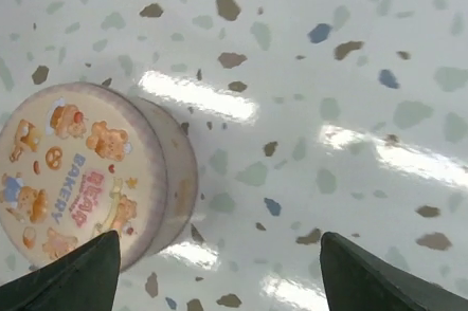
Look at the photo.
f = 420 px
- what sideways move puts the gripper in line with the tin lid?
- left: 92 mm
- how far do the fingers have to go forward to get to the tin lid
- 105 mm
